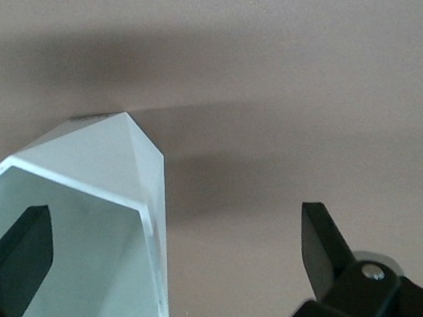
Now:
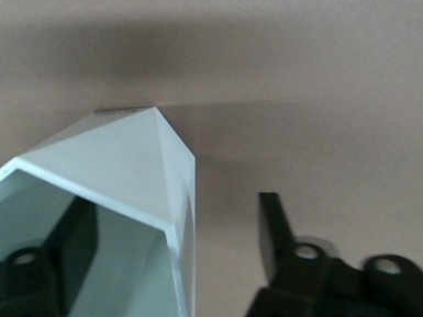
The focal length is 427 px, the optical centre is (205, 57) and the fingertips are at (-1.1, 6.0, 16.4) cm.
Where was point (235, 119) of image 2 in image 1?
[199, 119]
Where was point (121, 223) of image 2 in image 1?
[99, 217]
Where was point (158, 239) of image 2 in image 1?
[133, 230]
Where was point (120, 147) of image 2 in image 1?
[98, 146]
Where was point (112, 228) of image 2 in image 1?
[91, 222]
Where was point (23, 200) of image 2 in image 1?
[12, 197]
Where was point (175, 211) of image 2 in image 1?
[149, 203]
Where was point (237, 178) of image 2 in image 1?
[202, 172]
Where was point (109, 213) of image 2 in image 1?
[90, 205]
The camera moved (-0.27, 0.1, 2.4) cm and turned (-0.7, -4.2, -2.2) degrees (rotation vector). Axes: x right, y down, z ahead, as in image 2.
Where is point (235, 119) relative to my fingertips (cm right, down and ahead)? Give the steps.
Same point in image 1: (199, 119)
Lens distortion: small
Without the rotation = (199, 119) rotated by (0.7, 4.2, 2.2) degrees = (228, 114)
Shift in x = 228 - 235 = -7 px, too small to triangulate
Estimated depth ≈ 20.5 cm
Right of the camera = (x - centre x) · depth / focal length = (235 - 205) · 20.5 / 427 = 1.4 cm
Down from the camera = (y - centre y) · depth / focal length = (119 - 57) · 20.5 / 427 = 3.0 cm
Offset = (right, down, depth) - fingertips = (1.4, 3.0, 20.5) - (-1.1, 6.0, 16.4) = (2.5, -3.0, 4.1) cm
Between the fingers? no
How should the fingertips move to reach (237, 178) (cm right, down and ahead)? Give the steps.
Same point in image 1: (202, 172)
Lens distortion: small
Without the rotation = (202, 172) rotated by (0.7, 4.2, 2.2) degrees = (229, 167)
Shift in y = 167 - 178 = -11 px
Pixels from centre = 167 - 57 = 110 px
Depth = (focal length · move down - pixels from centre · move ahead) / shift = (427 · 0.1 - 110 · 2.4) / (-11) = (42.7 - 264) / (-11) = -221.3 / (-11) = 20.1 cm
Right of the camera = (x - centre x) · depth / focal length = (237 - 205) · 20.1 / 427 = 1.5 cm
Down from the camera = (y - centre y) · depth / focal length = (178 - 57) · 20.1 / 427 = 5.7 cm
Offset = (right, down, depth) - fingertips = (1.5, 5.7, 20.1) - (-1.1, 6.0, 16.4) = (2.6, -0.3, 3.7) cm
Between the fingers? no
